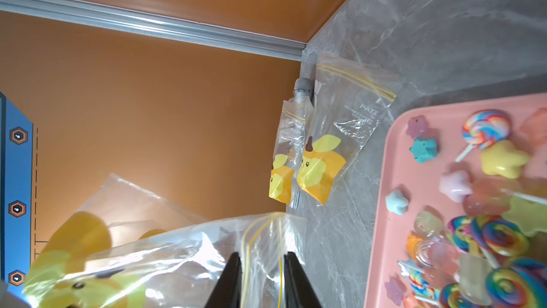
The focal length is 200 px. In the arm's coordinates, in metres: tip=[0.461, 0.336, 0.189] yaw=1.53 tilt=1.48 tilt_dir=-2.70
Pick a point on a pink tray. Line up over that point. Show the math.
Pink tray: at (414, 177)
Where the gripper would land: (512, 272)
Offset right in the picture ≈ -0.050 m
Offset up in the picture ≈ 0.085 m
Picture right, in the arm's axes = (cos(yaw), sin(yaw)) = (cos(1.53), sin(1.53)) = (0.041, 0.999)
Picture up, in the arm's axes = (-sin(yaw), cos(yaw)) = (-0.999, 0.041)
Move = offset right × picture right + offset up × picture up = -0.050 × (0.041, 0.999) + 0.085 × (-0.999, 0.041) = (-0.087, -0.046) m
Target = tip + move = (0.461, 0.336) + (-0.087, -0.046) = (0.374, 0.290) m
Distance to move = √((-0.087)² + (-0.046)²) = 0.098 m
Lined up before the move (within 0.02 m)? 0.098 ≥ 0.02, so no
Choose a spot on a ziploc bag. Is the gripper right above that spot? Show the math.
Ziploc bag: at (353, 96)
Where the gripper would land: (512, 272)
Offset right in the picture ≈ -0.062 m
Offset up in the picture ≈ 0.206 m
Picture right, in the arm's axes = (cos(yaw), sin(yaw)) = (cos(1.53), sin(1.53)) = (0.041, 0.999)
Picture up, in the arm's axes = (-sin(yaw), cos(yaw)) = (-0.999, 0.041)
Move = offset right × picture right + offset up × picture up = -0.062 × (0.041, 0.999) + 0.206 × (-0.999, 0.041) = (-0.208, -0.053) m
Target = tip + move = (0.461, 0.336) + (-0.208, -0.053) = (0.253, 0.283) m
Distance to move = √((-0.208)² + (-0.053)²) = 0.215 m
Lined up (within 0.02 m)? 0.215 ≥ 0.02, so no
